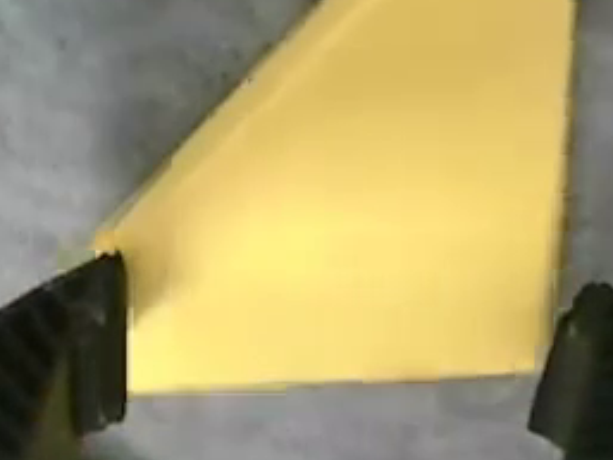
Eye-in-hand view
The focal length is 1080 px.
the camera and point 294,56 more than 5 centimeters apart?
[a] No
[b] Yes
Answer:
b
What's the depth of point 158,413 in this frame?
[a] 4.6 centimeters
[b] 8.1 centimeters
[c] 14.5 centimeters
[d] 25.8 centimeters
Answer:
c
Estimate the true distance between the yellow triangle at pixel 387,175 and point 72,36.
[a] 3.5 centimeters
[b] 7.4 centimeters
Answer:
a
Point 67,365 nearer to the lens than point 478,370?
[a] No
[b] Yes
Answer:
b
Quick one: depth of the yellow triangle at pixel 387,175?
[a] 2.3 centimeters
[b] 5.1 centimeters
[c] 11.3 centimeters
Answer:
c
